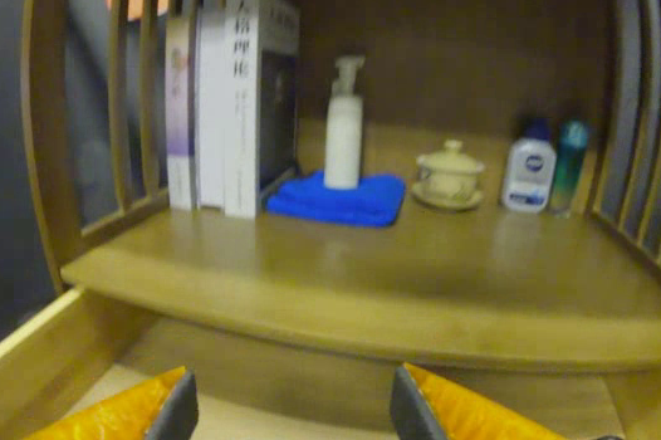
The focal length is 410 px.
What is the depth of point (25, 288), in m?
1.067
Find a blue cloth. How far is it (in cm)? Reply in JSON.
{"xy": [365, 206], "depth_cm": 41.1}
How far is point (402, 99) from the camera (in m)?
0.498
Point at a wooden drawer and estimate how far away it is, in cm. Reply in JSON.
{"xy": [298, 395], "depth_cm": 31.9}
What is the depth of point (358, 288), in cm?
28.5
